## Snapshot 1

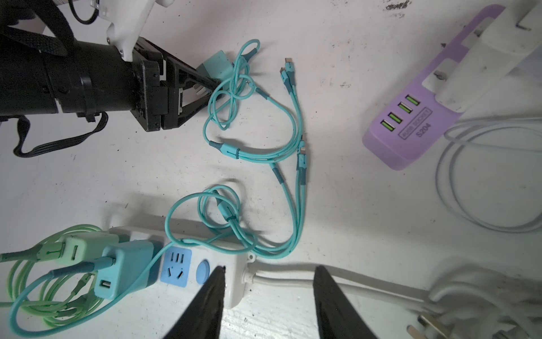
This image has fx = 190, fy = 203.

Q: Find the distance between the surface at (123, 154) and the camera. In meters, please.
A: Approx. 0.298 m.
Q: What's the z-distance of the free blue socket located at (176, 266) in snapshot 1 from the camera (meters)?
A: Approx. 0.198 m.
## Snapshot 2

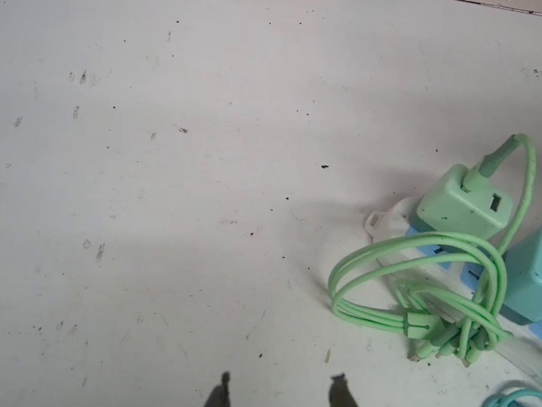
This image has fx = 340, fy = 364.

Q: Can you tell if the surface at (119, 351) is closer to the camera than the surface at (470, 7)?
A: Yep.
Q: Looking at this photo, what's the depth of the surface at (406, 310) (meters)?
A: Approx. 0.228 m.
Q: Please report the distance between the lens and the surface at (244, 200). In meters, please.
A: Approx. 0.258 m.
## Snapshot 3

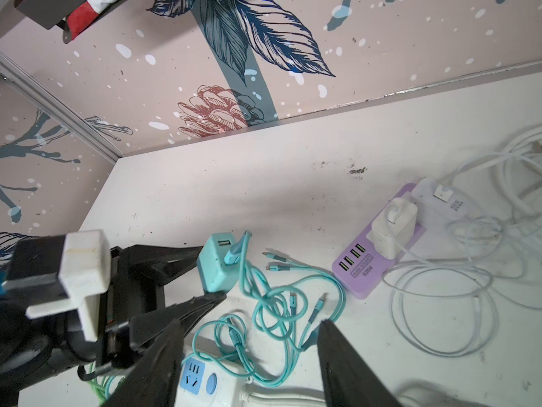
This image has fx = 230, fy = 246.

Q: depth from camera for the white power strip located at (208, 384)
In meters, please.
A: Approx. 0.293 m.
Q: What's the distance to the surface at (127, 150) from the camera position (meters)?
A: Approx. 0.778 m.
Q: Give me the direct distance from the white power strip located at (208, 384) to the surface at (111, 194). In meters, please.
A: Approx. 0.609 m.
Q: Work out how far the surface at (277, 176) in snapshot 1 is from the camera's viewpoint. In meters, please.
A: Approx. 0.217 m.
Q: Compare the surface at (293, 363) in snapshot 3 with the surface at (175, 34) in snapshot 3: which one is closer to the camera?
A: The surface at (293, 363) in snapshot 3.
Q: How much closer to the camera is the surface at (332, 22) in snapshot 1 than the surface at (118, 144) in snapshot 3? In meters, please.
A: 0.509 m.
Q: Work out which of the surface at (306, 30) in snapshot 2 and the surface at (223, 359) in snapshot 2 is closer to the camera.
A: The surface at (223, 359) in snapshot 2.
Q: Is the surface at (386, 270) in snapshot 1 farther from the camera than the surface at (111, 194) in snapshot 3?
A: Nope.
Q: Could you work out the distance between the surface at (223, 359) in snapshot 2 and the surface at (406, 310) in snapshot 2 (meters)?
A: Approx. 0.123 m.
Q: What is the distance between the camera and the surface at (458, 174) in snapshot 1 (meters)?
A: Approx. 0.175 m.
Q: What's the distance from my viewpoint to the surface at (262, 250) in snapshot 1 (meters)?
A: Approx. 0.205 m.
